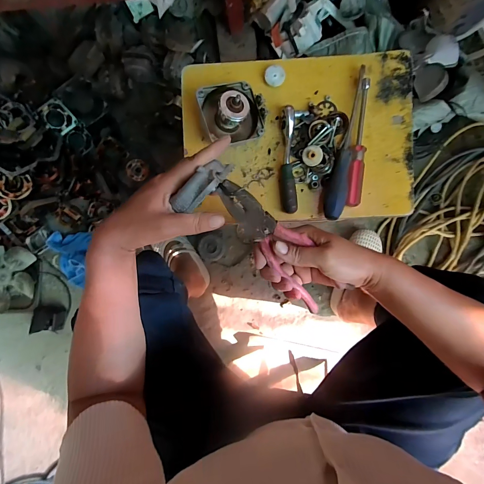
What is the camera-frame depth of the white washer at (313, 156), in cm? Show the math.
Edges: (312, 145), (312, 167)
Actual size across the view ≈ 3.1 cm
Apparent size = 167 − 145 = 22 px
Focal length ≈ 300 px
Distance = focal length × actual size / apparent size = 300 × 3.1 / 22 = 42.3 cm
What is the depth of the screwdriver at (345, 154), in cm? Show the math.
Edges: (361, 64), (337, 219)
Actual size across the view ≈ 22.1 cm
Apparent size = √((361 − 337)² + (219 − 64)²) = 157 px
Distance = focal length × actual size / apparent size = 300 × 22.1 / 157 = 42.2 cm
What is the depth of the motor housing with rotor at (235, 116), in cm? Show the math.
Edges: (199, 110), (267, 110)
Actual size across the view ≈ 9.4 cm
Apparent size = 267 − 199 = 68 px
Distance = focal length × actual size / apparent size = 300 × 9.4 / 68 = 41.5 cm
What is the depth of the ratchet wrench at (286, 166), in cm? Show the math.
Edges: (296, 110), (284, 211)
Actual size across the view ≈ 14.6 cm
Apparent size = √((296 − 284)² + (211 − 110)²) = 102 px
Distance = focal length × actual size / apparent size = 300 × 14.6 / 102 = 42.9 cm
